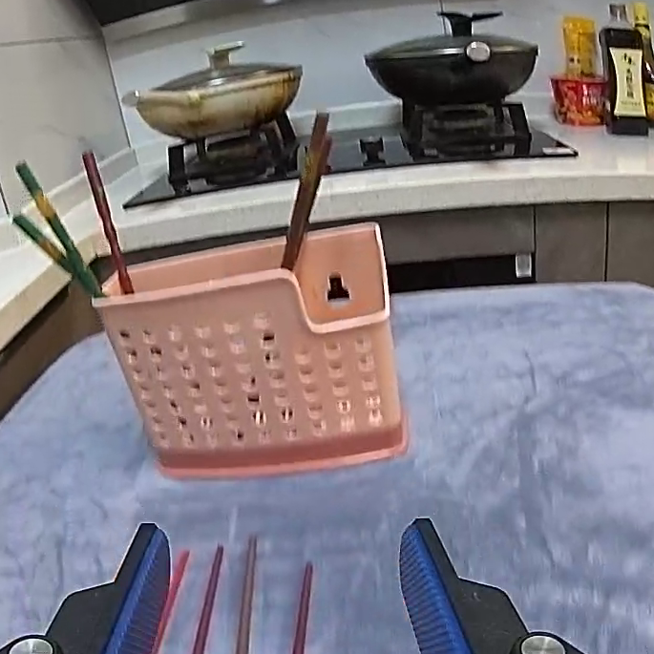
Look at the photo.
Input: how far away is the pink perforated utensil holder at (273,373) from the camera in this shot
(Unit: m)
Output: 0.372 metres
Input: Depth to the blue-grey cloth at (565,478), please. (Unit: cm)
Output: 34.3 centimetres
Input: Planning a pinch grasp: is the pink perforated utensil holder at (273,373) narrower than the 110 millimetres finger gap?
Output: no
